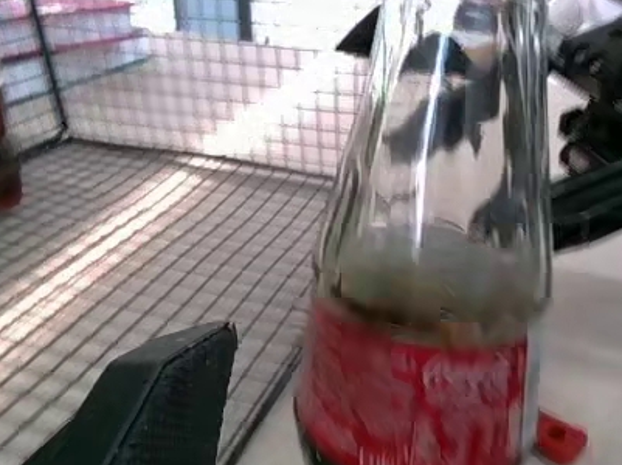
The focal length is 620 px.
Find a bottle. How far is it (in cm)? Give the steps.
Location: (416, 409)
Opposite edges: (317, 278), (547, 299)
Apparent size = √((547 - 317)² + (299 - 278)²) = 231 px
True size ≈ 4.7 cm
Depth = focal length · true size / apparent size = 620 · 4.7 / 231 = 12.6 cm
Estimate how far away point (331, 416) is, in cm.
12.8
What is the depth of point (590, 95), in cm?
22.6
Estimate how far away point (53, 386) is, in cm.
24.8
